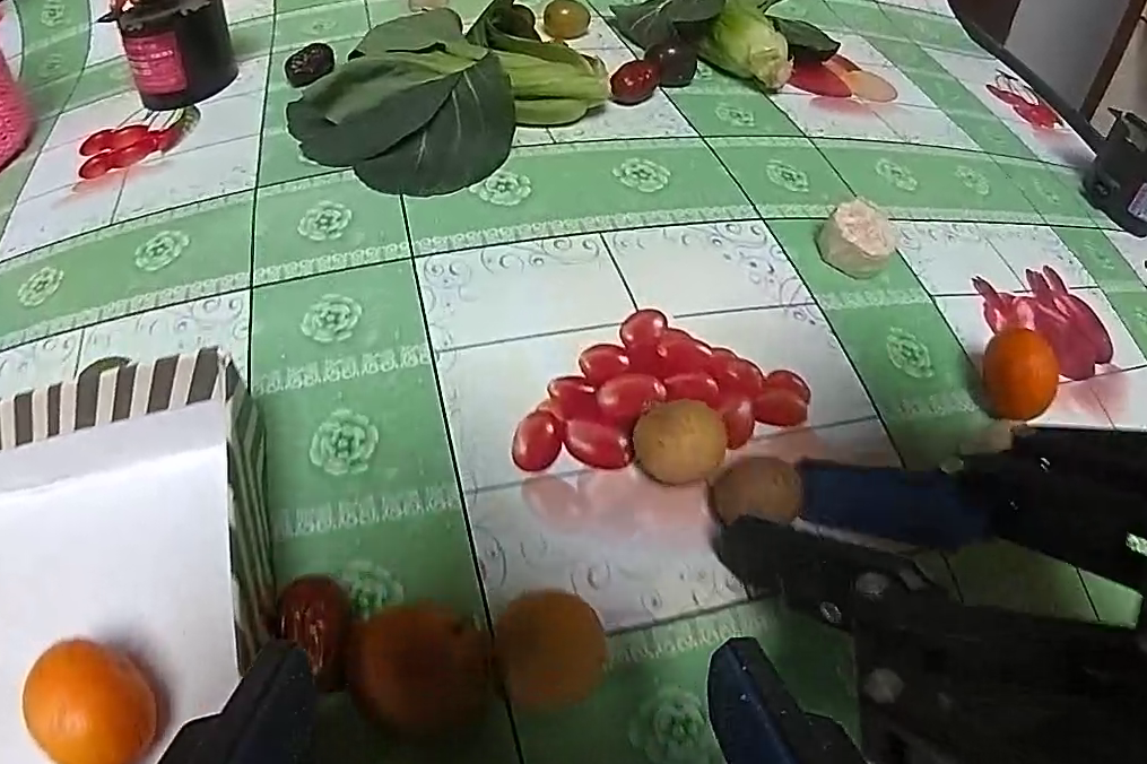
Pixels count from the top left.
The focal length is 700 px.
Ignore everything else; how wide is the round brown fruit at column 546, row 636?
(A) 4.9 cm
(B) 0.6 cm
(C) 2.4 cm
(D) 1.2 cm
(C)
Can you tell how far the round brown fruit at column 546, row 636 is from the camera?
(A) 14.7 cm
(B) 26.7 cm
(C) 4.5 cm
(D) 8.1 cm
(A)
